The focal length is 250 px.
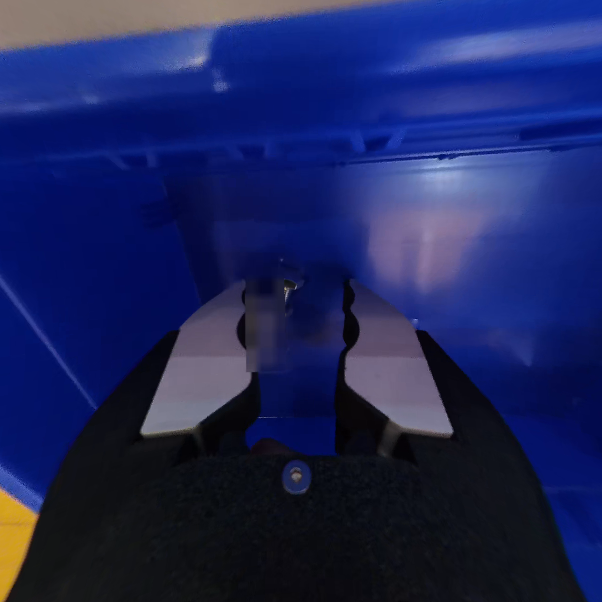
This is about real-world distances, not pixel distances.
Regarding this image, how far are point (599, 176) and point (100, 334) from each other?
0.733 feet

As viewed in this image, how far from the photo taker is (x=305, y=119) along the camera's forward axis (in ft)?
0.128

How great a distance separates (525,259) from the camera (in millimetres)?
138

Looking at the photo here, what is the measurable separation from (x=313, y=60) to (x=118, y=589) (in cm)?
7.4

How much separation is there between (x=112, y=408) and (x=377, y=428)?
0.069 meters

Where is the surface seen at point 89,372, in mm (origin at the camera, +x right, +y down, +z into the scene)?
(-77, 26, 93)

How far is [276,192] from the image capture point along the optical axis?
125 mm

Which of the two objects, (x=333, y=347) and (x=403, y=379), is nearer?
(x=403, y=379)

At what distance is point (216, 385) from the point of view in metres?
0.072

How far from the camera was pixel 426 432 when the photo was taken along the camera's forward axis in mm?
60

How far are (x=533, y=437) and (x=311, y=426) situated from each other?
163mm

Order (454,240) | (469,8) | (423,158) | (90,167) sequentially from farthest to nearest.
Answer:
(454,240) → (423,158) → (90,167) → (469,8)

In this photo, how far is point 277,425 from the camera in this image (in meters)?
0.204

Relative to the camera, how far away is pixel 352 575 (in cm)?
3.8

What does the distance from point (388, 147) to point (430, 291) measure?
110mm

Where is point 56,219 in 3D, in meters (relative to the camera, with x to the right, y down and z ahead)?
(-0.076, -0.026, 0.079)

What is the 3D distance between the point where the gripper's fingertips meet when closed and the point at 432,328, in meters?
0.092

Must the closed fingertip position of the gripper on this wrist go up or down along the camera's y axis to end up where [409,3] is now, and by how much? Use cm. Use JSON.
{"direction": "up", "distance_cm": 2.0}

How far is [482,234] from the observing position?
0.132m

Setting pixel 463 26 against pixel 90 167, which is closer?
pixel 463 26

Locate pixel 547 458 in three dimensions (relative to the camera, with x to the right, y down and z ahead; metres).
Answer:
(0.168, 0.107, 0.172)

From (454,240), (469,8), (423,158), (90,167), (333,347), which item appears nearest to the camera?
(469,8)

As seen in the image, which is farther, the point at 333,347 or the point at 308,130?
the point at 333,347

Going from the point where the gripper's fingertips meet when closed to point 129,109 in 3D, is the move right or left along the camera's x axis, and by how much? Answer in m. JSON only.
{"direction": "left", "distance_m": 0.020}

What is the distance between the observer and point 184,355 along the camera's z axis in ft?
0.266

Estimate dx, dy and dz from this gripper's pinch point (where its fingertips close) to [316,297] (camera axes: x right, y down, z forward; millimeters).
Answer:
(11, 7, 11)

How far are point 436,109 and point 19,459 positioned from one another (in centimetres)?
13.0
